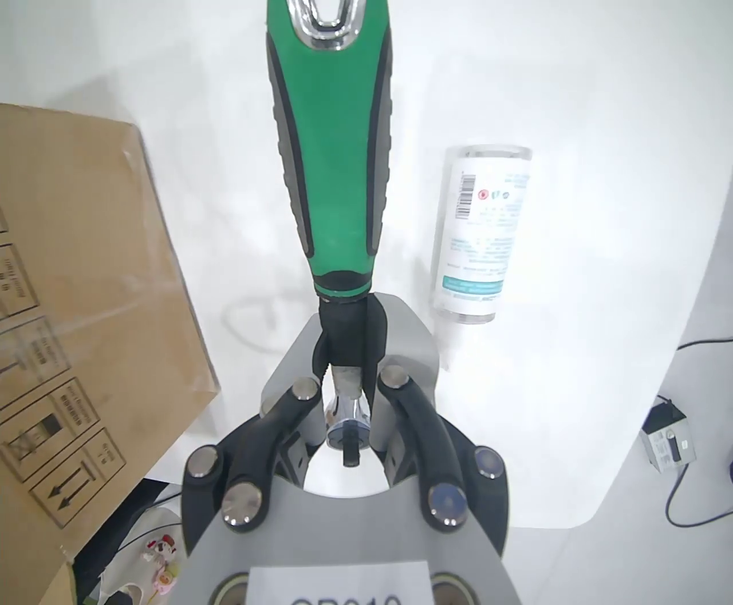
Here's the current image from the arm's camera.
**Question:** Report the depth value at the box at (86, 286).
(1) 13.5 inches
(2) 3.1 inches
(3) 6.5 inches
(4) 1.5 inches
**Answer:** 3

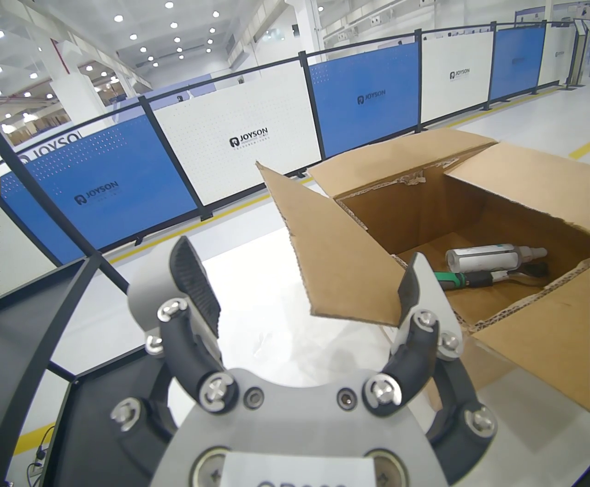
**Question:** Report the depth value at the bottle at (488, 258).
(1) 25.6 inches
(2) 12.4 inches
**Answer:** 2

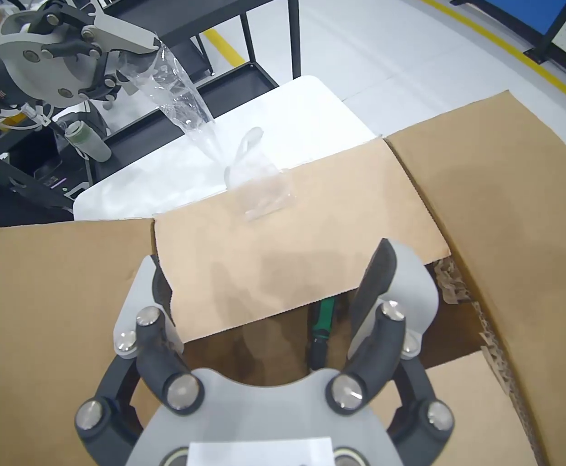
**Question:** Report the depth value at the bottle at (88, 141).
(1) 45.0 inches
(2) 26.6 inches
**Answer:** 2

